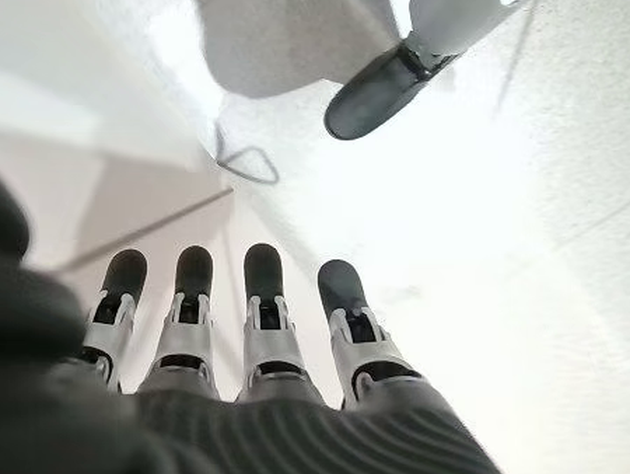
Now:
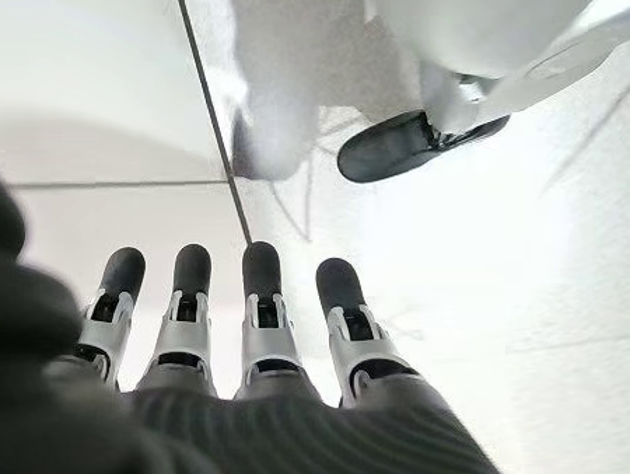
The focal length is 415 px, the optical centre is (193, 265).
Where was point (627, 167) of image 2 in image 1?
[597, 29]
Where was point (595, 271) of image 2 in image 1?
[610, 133]
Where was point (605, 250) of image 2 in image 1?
[610, 111]
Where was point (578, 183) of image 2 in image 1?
[560, 60]
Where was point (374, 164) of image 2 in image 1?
[364, 115]
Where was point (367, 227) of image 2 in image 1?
[381, 179]
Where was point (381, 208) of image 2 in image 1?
[387, 155]
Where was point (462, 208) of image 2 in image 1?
[465, 124]
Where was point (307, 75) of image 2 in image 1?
[265, 59]
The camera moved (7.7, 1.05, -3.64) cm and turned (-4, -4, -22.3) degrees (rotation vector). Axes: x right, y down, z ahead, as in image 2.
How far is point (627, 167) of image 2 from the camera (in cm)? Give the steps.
Match in image 1: (597, 29)
Lens distortion: too large to triangulate
Depth by eye: about 42.0 cm
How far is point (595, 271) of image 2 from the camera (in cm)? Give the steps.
Match in image 1: (610, 133)
Lens distortion: too large to triangulate
Depth by eye: about 44.5 cm
